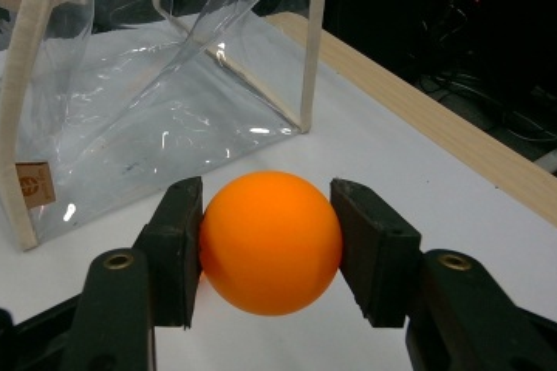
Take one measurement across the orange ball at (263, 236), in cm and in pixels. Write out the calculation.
Physical span ≈ 3.5 cm
Edge pixels: (219, 192), (321, 294)
Span in pixels = √((321 - 219)² + (294 - 192)²) = 144 px
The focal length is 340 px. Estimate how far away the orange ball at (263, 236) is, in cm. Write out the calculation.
Depth = focal length × physical span / span in pixels = 340 × 3.5 / 144 = 8.3 cm
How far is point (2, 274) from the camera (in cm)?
20.8
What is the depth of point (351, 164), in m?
0.293
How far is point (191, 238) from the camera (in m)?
0.075
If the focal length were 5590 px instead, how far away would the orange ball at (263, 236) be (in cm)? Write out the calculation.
Depth = focal length × physical span / span in pixels = 5590 × 3.5 / 144 = 135.9 cm
